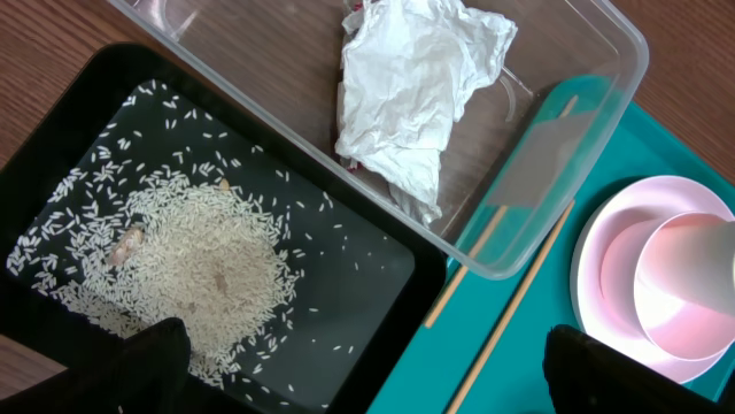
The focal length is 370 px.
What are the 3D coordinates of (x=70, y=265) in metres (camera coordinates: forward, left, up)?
(0.254, 0.206, -0.039)

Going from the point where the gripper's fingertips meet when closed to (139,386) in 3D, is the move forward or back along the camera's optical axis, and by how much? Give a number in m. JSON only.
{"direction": "back", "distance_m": 0.019}

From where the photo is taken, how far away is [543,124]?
0.289 meters

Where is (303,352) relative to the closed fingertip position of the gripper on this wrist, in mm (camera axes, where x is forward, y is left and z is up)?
(189, 49, -76)

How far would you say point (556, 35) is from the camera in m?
0.261

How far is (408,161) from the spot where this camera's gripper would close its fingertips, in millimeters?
157

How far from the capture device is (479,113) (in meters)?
0.314

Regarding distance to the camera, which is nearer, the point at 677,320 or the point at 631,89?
the point at 631,89

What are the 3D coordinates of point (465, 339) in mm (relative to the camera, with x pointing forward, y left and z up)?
(310, -81, -109)

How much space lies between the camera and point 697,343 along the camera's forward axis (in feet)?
1.028

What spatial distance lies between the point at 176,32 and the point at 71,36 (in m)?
0.069

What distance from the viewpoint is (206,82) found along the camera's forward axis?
26.4cm

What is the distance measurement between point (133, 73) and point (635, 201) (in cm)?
41.9

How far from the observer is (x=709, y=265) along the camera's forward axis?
262mm

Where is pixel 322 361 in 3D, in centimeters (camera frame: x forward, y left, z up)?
(28.7, 3.6, -11.8)

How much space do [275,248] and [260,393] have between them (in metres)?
0.109

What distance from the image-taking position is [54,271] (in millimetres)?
253

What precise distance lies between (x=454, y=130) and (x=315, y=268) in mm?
159

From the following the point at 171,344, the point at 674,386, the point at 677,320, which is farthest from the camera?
the point at 677,320

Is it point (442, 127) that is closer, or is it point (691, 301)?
point (442, 127)

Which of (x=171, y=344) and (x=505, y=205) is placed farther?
(x=505, y=205)

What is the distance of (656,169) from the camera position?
1.145 feet

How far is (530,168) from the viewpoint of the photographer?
0.868 feet

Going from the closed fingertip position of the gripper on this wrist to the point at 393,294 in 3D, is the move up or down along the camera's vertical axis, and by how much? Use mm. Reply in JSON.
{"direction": "down", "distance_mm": 35}

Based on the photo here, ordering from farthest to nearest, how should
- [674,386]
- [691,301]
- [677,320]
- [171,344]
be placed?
[677,320] > [691,301] > [171,344] > [674,386]

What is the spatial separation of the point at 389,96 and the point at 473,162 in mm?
107

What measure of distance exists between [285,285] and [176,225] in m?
0.090
